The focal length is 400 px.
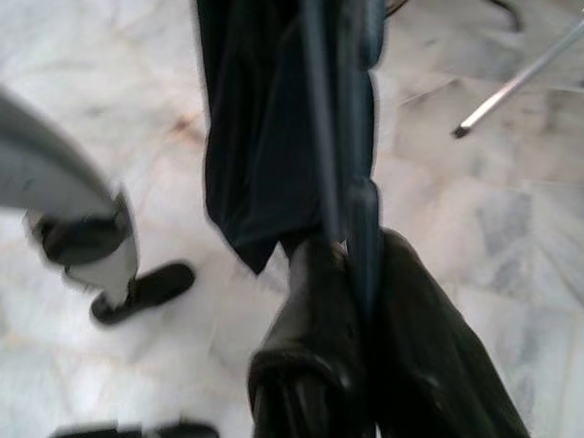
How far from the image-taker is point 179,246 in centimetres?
81.3

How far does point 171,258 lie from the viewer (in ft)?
2.63

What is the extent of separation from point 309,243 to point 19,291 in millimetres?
872

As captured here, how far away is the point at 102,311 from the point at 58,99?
0.57 meters

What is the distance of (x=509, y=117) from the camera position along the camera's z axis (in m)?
1.01

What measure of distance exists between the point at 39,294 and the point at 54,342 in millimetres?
104

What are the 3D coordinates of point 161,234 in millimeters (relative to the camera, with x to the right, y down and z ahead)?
(-270, 32, 824)

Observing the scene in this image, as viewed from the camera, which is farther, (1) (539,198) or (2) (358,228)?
(1) (539,198)

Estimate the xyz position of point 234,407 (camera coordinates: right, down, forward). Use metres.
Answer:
(-0.100, 0.328, 0.690)

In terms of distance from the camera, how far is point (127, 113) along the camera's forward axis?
3.145 feet

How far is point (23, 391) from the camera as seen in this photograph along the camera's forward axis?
693 millimetres

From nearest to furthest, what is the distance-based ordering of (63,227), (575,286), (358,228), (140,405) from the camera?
(358,228) → (63,227) → (140,405) → (575,286)

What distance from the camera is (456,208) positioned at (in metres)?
0.88

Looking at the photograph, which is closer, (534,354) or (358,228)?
(358,228)

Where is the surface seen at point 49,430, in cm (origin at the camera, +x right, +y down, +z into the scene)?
(-40.7, 35.5, 66.8)

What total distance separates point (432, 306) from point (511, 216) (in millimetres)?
948

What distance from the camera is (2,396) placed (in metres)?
0.69

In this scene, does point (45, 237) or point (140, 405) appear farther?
point (140, 405)

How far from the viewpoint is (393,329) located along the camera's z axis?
0.201 ft

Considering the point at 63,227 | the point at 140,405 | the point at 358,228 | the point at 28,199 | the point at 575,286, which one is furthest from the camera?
the point at 575,286

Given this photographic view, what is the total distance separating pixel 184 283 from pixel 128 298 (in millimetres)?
101

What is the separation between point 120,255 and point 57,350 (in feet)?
1.27

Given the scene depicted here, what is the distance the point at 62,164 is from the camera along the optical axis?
322 mm
